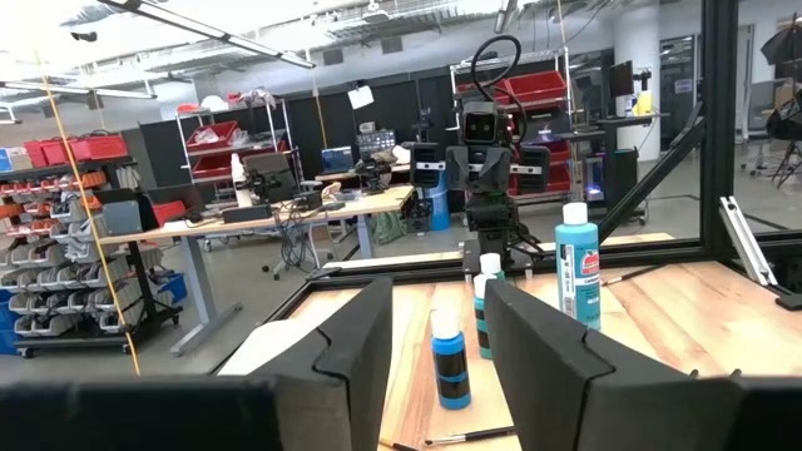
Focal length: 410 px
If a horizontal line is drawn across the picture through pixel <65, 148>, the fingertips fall below it.
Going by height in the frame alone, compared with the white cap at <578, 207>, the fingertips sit lower.
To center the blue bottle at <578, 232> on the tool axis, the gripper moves 17.8 cm right and 9.8 cm down.
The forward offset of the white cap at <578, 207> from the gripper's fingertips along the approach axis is 33.4 cm.
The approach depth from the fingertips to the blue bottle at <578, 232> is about 31.7 cm.
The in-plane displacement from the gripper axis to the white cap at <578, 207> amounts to 18.1 cm right and 7.5 cm down.
